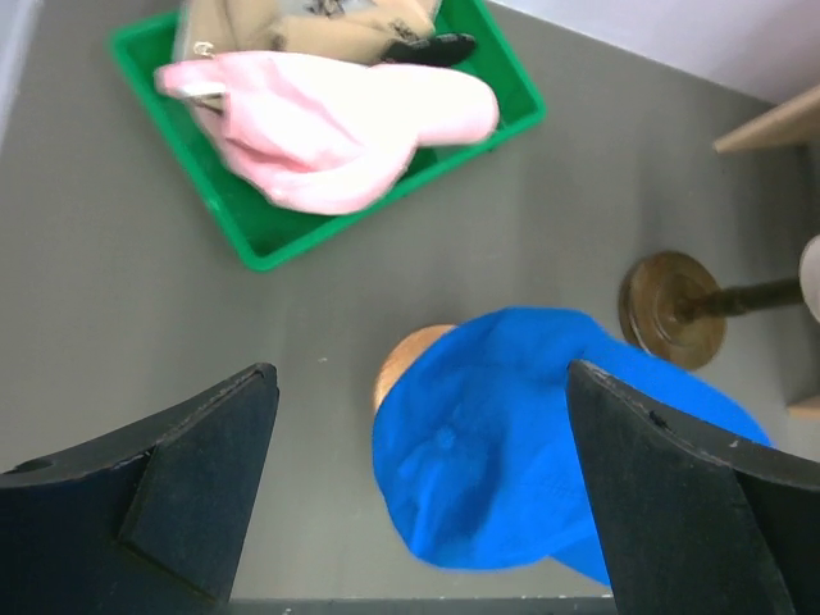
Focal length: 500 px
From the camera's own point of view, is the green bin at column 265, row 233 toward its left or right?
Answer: Left.
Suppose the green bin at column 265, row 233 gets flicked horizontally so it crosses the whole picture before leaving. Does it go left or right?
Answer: Right.
